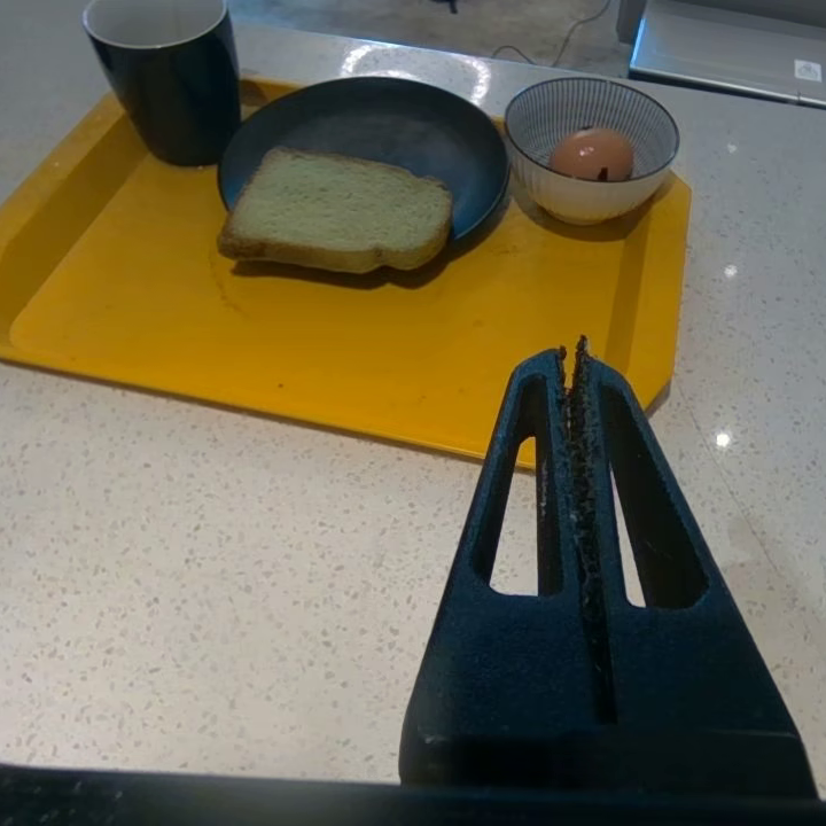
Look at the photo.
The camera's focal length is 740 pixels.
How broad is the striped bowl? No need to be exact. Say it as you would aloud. Four inches
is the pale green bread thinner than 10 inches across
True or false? True
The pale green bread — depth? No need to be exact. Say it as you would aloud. Eighteen inches
